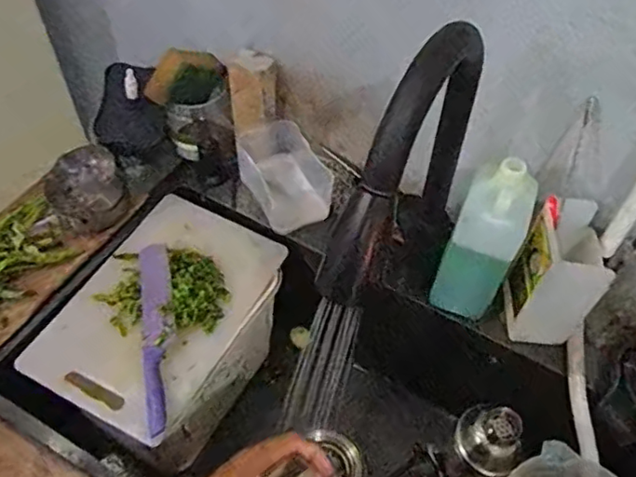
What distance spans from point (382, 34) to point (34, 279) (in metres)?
0.533

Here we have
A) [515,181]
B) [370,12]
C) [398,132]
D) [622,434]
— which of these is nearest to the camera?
[398,132]

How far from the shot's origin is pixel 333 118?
82.4 cm

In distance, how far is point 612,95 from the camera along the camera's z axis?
0.588m

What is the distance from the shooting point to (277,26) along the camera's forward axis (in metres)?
0.781

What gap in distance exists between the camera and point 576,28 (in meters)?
0.563

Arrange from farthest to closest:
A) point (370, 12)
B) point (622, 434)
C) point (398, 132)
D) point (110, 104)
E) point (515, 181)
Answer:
1. point (110, 104)
2. point (370, 12)
3. point (622, 434)
4. point (515, 181)
5. point (398, 132)

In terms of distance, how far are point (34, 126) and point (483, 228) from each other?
521 millimetres

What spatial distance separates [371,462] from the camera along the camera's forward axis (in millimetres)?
853

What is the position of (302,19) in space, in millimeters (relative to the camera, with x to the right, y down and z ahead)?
(-20, -281, 771)

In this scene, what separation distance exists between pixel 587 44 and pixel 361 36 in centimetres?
29.4

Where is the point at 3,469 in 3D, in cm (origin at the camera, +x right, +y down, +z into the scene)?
(-32.0, 23.4, 61.7)

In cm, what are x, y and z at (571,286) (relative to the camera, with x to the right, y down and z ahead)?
(26.8, 5.1, 63.1)

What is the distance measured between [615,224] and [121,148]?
651 mm

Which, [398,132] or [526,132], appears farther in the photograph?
[526,132]

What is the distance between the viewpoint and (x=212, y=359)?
711mm

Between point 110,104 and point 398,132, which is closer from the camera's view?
point 398,132

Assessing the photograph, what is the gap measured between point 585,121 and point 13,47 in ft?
1.904

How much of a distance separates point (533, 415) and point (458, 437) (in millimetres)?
148

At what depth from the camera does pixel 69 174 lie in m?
0.818

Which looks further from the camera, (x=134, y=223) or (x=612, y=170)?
(x=134, y=223)

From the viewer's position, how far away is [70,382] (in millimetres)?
683

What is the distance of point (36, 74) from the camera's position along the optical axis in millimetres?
648
